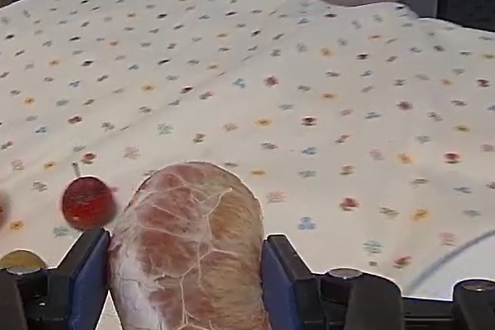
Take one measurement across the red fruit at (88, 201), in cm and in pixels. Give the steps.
Physical span ≈ 2.6 cm
Edge pixels: (60, 206), (113, 198)
Span in the image = sqrt((113 - 60)^2 + (206 - 198)^2) = 54 px
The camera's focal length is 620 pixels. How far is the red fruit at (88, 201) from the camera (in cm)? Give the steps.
Depth = focal length * physical span / span in the image = 620 * 2.6 / 54 = 29.9 cm
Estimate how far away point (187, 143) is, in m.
0.342
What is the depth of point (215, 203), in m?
0.138
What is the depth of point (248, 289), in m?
0.120
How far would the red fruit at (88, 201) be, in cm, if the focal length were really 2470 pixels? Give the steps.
Depth = focal length * physical span / span in the image = 2470 * 2.6 / 54 = 118.9 cm
